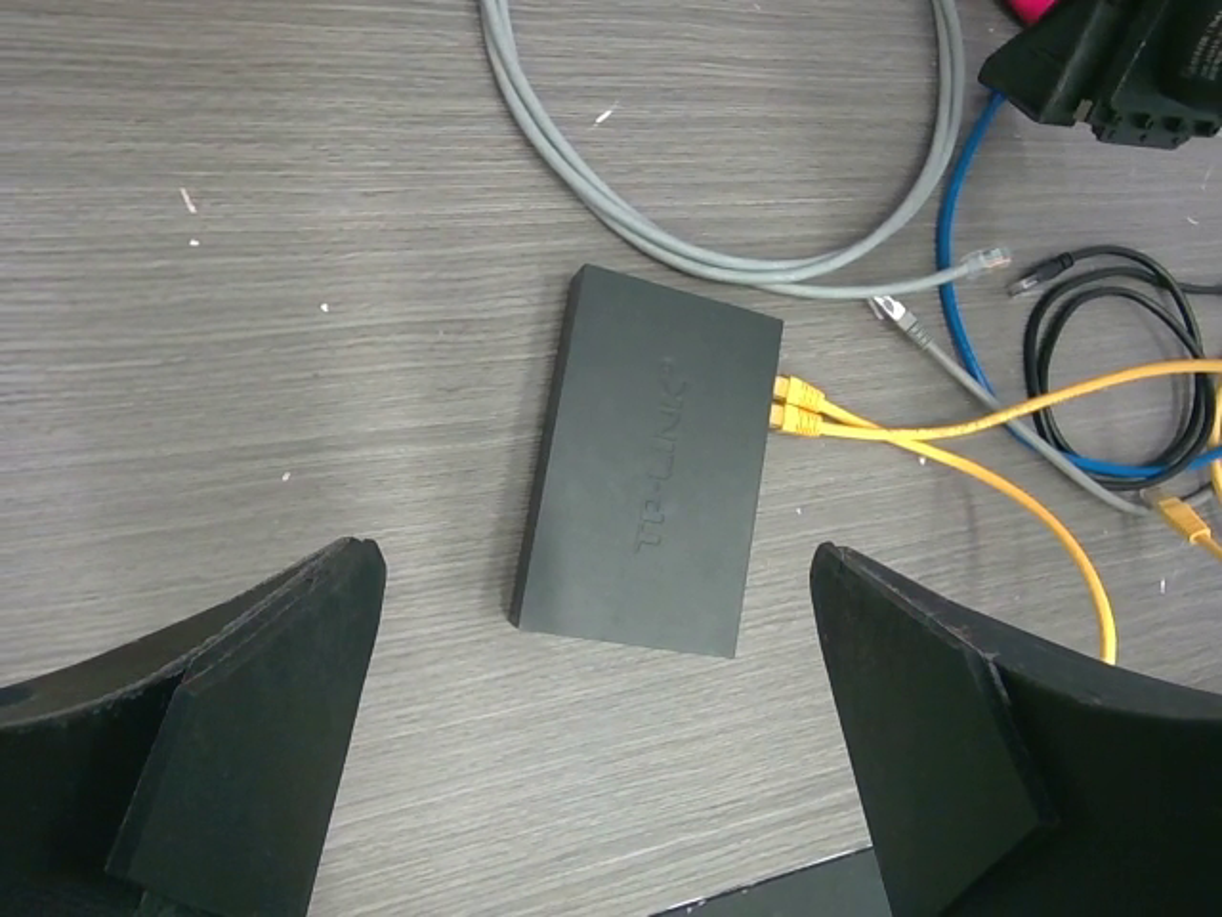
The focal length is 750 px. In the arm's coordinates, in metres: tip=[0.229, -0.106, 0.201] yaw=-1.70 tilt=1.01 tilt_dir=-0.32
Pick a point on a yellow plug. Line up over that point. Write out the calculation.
Yellow plug: pixel (791, 390)
Spot straight below the gripper: (476, 549)
Error right in the picture ≈ 0.147 m
Error up in the picture ≈ 0.075 m
Picture right, in the arm's axes = (cos(yaw), sin(yaw)) = (cos(-1.70), sin(-1.70)) = (-0.129, -0.992)
Picture up, in the arm's axes = (-sin(yaw), cos(yaw)) = (0.992, -0.129)
Move = error right * picture right + error up * picture up = 0.147 * (-0.129, -0.992) + 0.075 * (0.992, -0.129) = (0.055, -0.155) m
Target = tip + move = (0.229, -0.106) + (0.055, -0.155) = (0.284, -0.261) m
Length of the move = sqrt(0.055^2 + (-0.155)^2) = 0.164 m
Already lined up (within 0.02 m)? 0.164 >= 0.02, so no
